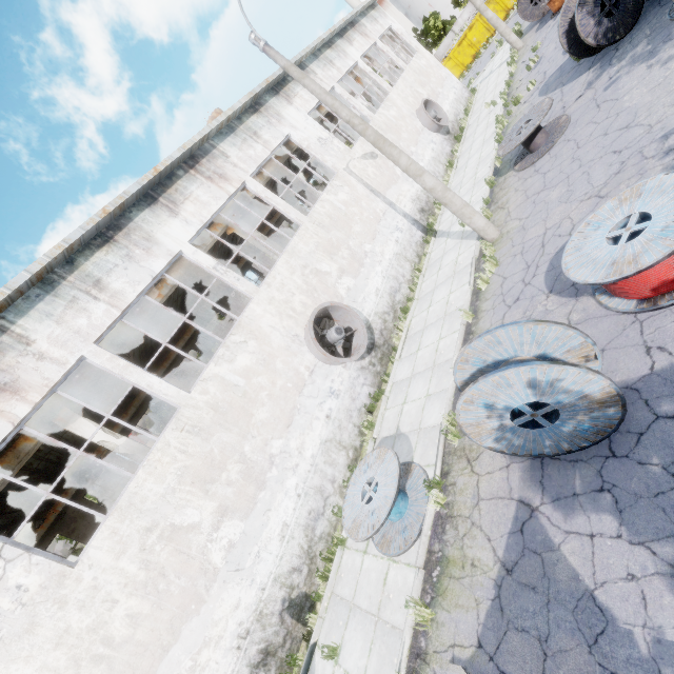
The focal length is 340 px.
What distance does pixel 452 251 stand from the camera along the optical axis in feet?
43.5

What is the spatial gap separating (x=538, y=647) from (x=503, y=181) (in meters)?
13.4

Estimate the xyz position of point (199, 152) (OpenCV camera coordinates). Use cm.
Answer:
(-497, -668, 1219)

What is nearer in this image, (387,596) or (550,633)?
(550,633)

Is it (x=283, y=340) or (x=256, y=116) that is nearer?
(x=283, y=340)

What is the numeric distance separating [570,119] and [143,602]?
1747 centimetres

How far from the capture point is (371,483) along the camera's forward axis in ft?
26.0

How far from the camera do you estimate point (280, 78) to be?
15883 mm

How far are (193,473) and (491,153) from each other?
17.6 meters

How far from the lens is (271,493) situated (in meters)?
9.06

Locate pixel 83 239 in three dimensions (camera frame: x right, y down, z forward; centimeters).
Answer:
(-681, -262, 905)

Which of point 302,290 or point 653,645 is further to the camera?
point 302,290

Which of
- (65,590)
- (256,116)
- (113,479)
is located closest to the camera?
(65,590)

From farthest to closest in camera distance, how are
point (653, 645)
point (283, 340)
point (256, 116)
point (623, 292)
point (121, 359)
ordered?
point (256, 116) → point (283, 340) → point (121, 359) → point (623, 292) → point (653, 645)

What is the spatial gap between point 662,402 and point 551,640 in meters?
3.32

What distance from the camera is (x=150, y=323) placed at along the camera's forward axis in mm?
20484

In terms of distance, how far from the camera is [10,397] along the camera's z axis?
24.1 feet

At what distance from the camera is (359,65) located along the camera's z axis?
20.4 meters

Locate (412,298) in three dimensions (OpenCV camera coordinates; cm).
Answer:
(308, -157, 1378)

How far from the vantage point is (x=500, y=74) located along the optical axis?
73.9ft

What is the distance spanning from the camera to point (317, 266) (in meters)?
12.8

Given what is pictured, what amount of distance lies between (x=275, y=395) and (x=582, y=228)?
330 inches

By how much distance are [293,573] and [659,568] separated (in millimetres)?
7631
